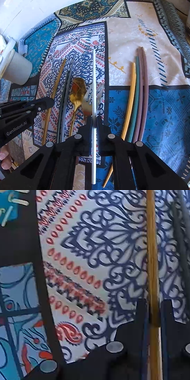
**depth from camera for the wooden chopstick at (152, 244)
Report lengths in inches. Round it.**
5

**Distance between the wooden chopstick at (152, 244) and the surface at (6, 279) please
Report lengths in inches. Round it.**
4

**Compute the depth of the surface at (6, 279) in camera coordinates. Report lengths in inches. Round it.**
5

